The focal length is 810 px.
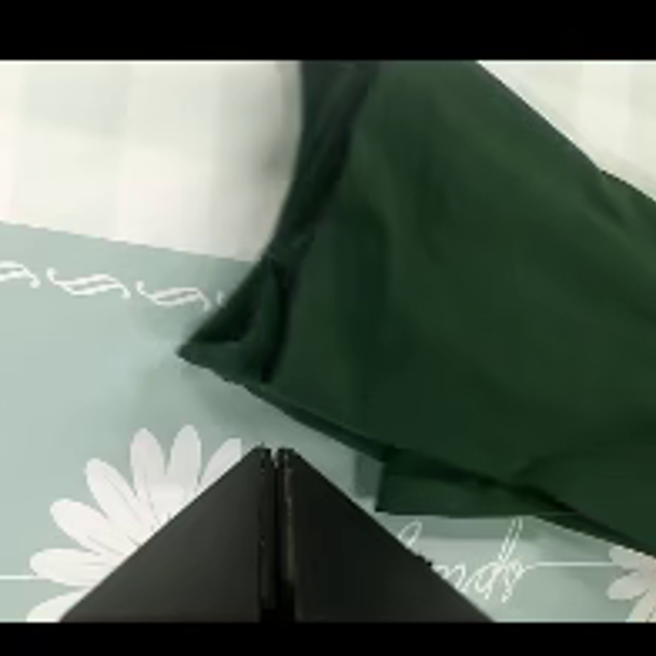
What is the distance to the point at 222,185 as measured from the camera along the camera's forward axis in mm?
333

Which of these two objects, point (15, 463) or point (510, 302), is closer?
point (15, 463)

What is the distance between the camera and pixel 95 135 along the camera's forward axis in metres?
0.307

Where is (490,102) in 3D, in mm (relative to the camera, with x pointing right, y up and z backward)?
(77, 107, -390)

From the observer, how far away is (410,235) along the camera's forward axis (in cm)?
37.3

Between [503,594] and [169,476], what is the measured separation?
192 millimetres

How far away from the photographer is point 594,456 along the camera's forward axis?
1.409 ft

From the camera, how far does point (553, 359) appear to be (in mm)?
413

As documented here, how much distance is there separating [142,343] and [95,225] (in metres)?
0.049

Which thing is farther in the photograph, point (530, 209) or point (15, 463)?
point (530, 209)

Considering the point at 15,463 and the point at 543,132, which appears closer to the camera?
the point at 15,463

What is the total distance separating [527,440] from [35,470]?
23.9 centimetres

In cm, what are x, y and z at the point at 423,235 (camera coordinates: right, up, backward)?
(4.4, 4.3, -37.7)

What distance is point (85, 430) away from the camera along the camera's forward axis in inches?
11.98

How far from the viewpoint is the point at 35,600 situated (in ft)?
0.967

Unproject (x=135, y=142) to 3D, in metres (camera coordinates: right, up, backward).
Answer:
(-0.075, 0.073, -0.314)

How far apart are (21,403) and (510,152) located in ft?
0.825

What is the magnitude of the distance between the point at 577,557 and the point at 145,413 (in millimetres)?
253

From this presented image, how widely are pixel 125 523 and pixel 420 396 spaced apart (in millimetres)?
147

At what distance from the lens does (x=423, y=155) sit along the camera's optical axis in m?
0.373

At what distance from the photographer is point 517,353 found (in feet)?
1.318
